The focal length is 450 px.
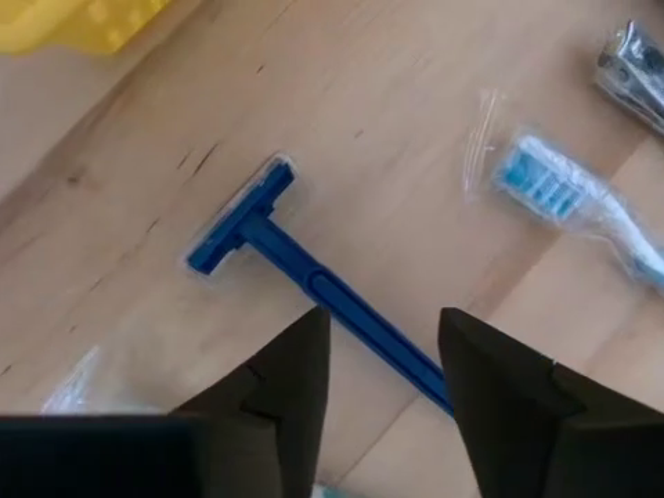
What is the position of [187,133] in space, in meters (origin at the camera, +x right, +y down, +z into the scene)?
(-0.043, -0.034, 0.134)

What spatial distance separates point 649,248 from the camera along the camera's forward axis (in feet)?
0.529

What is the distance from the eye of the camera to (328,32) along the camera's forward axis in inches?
5.47

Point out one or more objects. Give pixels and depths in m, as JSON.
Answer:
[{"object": "wrapped toothbrush", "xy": [620, 237], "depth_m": 0.164}, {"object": "blue razor", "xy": [314, 282], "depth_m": 0.134}]

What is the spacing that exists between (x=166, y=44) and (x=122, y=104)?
21 mm

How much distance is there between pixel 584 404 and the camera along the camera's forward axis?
59 millimetres

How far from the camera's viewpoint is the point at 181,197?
13.6 cm

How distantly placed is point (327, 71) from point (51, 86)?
0.078 m

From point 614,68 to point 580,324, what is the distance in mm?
94

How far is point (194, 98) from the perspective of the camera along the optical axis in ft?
0.437

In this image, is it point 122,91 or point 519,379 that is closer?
point 519,379

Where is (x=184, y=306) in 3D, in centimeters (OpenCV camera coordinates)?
(-4.5, 1.8, 13.9)

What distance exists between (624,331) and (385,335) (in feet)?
0.351

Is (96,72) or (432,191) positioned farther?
(432,191)

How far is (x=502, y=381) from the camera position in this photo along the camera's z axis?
0.229 ft

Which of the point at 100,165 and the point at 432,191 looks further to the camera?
the point at 432,191

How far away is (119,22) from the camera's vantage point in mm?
102

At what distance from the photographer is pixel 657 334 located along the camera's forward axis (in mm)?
180
